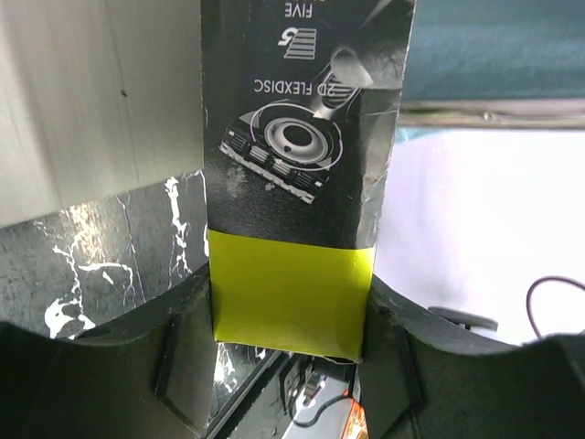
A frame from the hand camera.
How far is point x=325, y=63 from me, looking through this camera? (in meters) 0.086 m
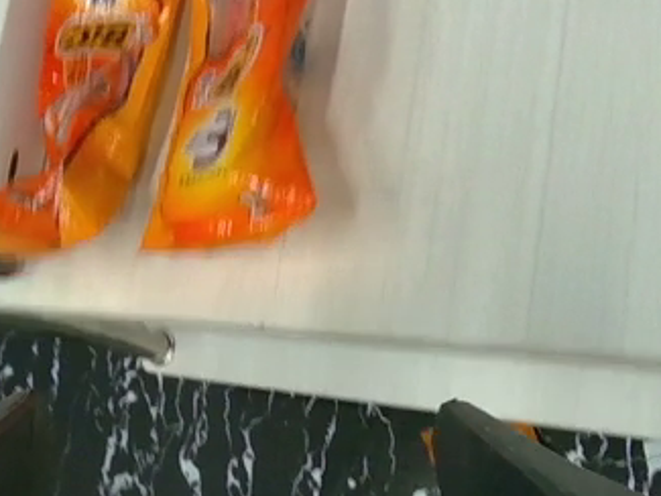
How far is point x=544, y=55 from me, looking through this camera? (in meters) 0.222 m
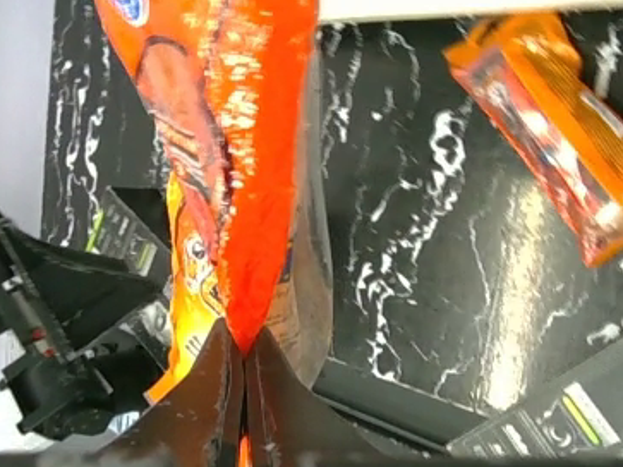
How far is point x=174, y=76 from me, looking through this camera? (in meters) 0.115 m
